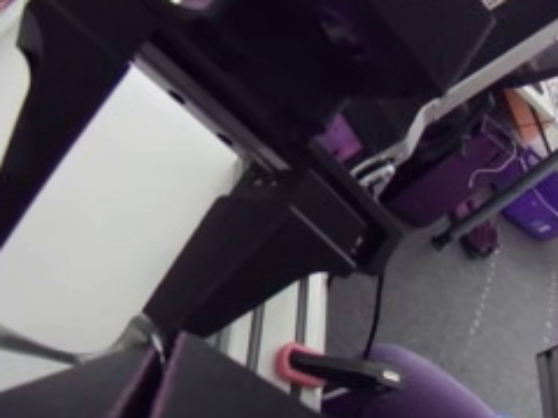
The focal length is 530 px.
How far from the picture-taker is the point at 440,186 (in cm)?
178.6

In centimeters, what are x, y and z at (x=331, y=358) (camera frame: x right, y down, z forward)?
(4.1, 10.9, 37.7)

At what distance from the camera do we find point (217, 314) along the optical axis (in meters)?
0.148

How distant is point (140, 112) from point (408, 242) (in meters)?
1.598

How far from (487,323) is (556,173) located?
1344 mm

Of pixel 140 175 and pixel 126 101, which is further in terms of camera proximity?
pixel 126 101

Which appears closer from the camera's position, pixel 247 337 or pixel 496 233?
pixel 247 337

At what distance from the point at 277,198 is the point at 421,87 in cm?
5.4

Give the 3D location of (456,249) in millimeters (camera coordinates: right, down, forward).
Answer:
(754, 167, 2133)

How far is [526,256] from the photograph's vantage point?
2550 mm

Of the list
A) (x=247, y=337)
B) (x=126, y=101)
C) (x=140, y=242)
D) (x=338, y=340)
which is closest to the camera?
(x=247, y=337)

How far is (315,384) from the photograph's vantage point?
0.374 m

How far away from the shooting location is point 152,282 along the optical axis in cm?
39.4

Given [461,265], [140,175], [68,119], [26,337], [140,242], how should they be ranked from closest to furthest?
[68,119]
[26,337]
[140,242]
[140,175]
[461,265]

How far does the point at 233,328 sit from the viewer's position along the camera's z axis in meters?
0.366

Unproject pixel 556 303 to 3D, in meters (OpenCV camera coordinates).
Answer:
(1.514, 0.490, 2.533)

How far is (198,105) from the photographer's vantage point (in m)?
0.148

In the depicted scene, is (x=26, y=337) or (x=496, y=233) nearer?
(x=26, y=337)

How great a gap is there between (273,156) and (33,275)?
0.255m

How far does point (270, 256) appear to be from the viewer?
147 mm

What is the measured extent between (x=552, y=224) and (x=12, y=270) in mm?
2834

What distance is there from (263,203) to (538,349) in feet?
8.033

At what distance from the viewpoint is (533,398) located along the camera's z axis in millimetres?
1958
